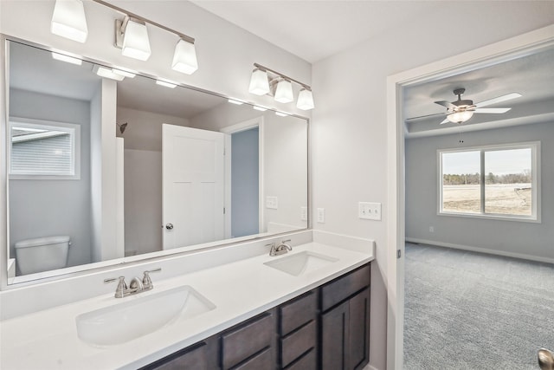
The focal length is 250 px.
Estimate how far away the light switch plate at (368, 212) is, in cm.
181.7
